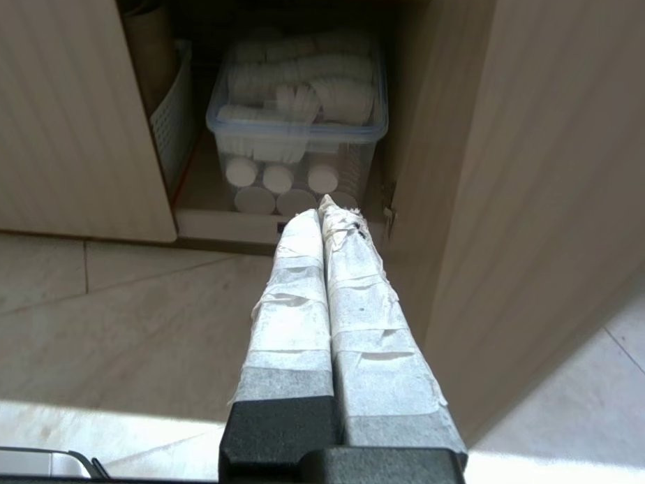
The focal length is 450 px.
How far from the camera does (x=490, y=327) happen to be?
1.433 feet

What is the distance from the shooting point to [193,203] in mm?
922

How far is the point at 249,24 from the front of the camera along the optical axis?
0.979 metres

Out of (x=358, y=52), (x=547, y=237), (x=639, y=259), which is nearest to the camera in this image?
(x=639, y=259)

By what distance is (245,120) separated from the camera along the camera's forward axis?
740mm

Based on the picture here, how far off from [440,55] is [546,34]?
9.15 inches

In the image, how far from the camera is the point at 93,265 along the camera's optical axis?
892 mm

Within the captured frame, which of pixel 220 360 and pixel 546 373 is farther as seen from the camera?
pixel 220 360

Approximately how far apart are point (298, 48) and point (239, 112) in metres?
0.258

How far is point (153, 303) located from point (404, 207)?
0.502m

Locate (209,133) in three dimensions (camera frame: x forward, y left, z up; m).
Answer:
(1.048, 0.269, 0.257)

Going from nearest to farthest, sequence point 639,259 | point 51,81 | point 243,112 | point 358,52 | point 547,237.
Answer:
1. point 639,259
2. point 547,237
3. point 51,81
4. point 243,112
5. point 358,52

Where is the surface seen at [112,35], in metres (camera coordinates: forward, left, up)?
(0.555, 0.268, 0.264)

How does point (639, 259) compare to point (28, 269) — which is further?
point (28, 269)

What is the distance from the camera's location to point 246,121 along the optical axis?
2.428 feet

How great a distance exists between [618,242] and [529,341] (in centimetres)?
12.5

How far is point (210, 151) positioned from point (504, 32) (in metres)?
0.745

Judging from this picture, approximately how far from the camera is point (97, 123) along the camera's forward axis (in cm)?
66.2

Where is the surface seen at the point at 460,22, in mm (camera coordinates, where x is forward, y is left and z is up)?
(494, -145, 234)

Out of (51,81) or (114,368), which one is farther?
(114,368)

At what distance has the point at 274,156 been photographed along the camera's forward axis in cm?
77.2

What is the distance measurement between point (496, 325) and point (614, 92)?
0.221 meters

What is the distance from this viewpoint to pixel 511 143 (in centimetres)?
39.4
